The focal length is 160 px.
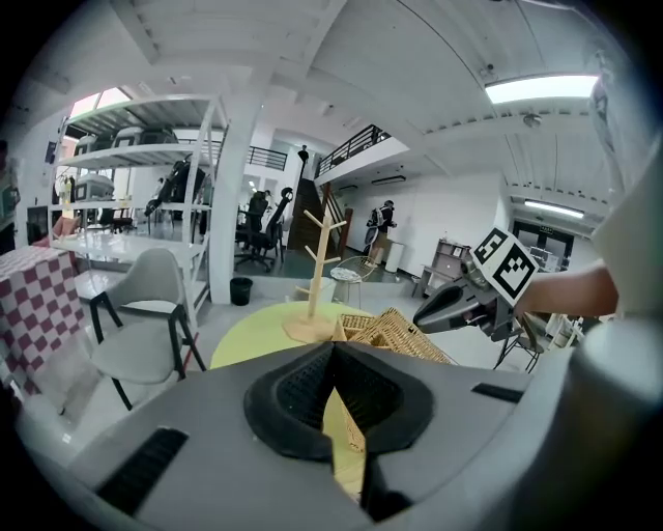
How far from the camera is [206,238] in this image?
132.2 centimetres

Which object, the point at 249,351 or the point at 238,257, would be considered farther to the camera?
the point at 238,257

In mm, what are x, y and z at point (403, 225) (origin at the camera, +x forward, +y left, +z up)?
(3786, -1813, 932)

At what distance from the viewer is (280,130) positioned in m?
5.483

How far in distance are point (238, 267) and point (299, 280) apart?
839mm

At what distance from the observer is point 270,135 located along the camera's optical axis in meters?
5.384

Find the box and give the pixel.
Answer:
[399, 332]

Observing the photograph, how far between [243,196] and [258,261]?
210.92 inches

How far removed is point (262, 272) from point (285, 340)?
1720mm

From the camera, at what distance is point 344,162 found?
13.743ft

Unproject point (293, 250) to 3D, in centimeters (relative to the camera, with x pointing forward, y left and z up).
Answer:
(355.6, 90.2, 26.3)

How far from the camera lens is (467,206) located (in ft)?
7.927

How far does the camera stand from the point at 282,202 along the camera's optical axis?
189.4 centimetres

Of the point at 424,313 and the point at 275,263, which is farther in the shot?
the point at 275,263

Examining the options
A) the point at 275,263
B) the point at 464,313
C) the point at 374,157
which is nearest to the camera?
the point at 464,313

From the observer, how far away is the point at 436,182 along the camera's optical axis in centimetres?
296.3

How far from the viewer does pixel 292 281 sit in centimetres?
198.2

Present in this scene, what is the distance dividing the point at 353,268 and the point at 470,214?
2.566 meters
